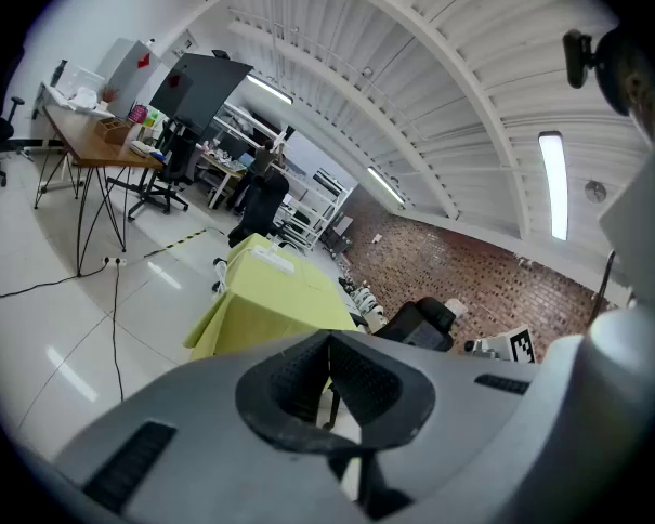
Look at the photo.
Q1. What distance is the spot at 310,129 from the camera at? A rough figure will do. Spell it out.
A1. Three hundred twenty-nine centimetres.

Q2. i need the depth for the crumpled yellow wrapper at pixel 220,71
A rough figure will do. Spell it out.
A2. Not in the image.

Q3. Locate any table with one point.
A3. 267,300

